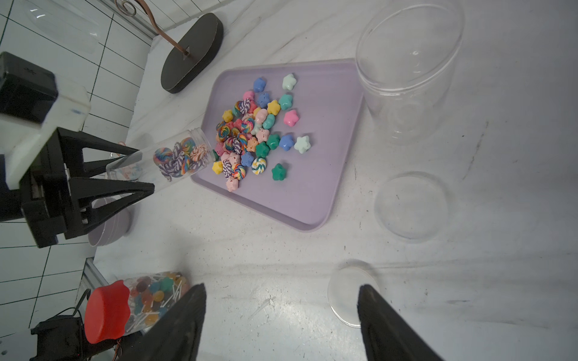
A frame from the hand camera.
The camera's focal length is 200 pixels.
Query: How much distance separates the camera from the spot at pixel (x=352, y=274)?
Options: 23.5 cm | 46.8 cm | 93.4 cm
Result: 23.5 cm
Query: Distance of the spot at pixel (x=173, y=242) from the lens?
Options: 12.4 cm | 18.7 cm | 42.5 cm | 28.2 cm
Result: 42.5 cm
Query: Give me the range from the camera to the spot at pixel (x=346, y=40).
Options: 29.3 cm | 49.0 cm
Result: 29.3 cm
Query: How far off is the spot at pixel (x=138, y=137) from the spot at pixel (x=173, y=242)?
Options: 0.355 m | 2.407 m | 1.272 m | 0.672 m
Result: 0.355 m
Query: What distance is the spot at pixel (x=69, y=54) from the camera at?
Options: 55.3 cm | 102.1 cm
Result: 55.3 cm
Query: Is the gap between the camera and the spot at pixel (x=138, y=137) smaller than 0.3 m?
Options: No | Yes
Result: No
